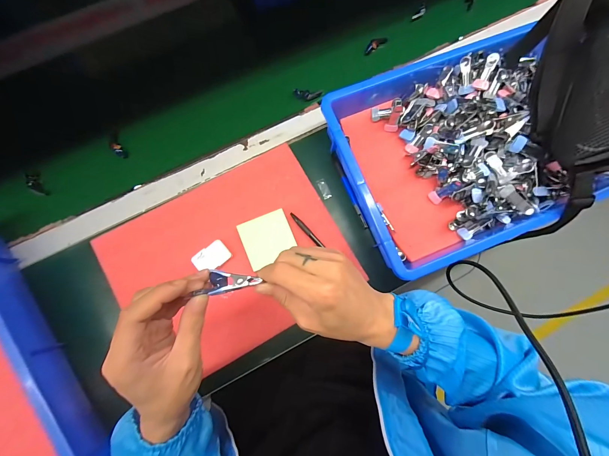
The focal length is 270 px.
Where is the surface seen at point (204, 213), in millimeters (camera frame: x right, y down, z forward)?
(-162, -24, 437)

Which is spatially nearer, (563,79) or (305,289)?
(305,289)

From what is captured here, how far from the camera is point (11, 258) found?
0.417 meters

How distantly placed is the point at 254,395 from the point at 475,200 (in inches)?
18.23

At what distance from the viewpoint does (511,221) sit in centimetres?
41.0

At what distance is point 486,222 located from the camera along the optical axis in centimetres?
41.0

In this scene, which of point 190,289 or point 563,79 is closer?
point 190,289

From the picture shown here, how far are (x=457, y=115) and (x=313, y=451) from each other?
504 millimetres

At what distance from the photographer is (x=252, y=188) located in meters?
0.452

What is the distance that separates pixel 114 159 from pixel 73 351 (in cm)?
41.4

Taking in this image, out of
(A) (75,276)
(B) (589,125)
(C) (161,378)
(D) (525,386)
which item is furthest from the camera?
(A) (75,276)

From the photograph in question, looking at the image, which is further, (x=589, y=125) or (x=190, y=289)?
(x=589, y=125)

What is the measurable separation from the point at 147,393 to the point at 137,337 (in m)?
0.050

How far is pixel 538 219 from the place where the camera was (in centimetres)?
37.9

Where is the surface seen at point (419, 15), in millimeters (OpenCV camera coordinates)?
(219, -404, 516)

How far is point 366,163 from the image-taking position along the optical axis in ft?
1.487

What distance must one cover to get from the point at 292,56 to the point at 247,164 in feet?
0.858

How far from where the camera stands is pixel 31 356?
0.341m

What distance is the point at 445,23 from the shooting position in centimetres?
52.0

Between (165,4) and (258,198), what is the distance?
0.501 m

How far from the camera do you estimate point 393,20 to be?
0.522m

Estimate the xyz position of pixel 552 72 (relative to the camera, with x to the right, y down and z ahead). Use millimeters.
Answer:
(327, -206, 358)

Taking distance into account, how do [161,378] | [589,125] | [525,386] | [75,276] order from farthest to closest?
[75,276]
[589,125]
[525,386]
[161,378]
